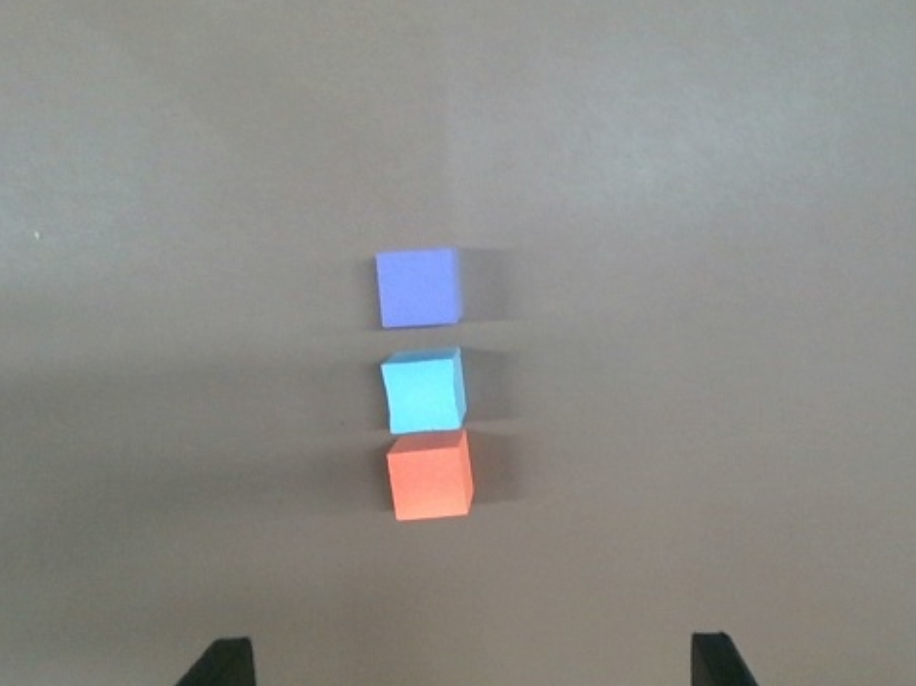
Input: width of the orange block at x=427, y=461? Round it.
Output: 7 centimetres
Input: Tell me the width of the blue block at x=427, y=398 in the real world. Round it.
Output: 6 centimetres
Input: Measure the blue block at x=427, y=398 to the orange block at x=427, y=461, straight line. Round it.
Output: 5 centimetres
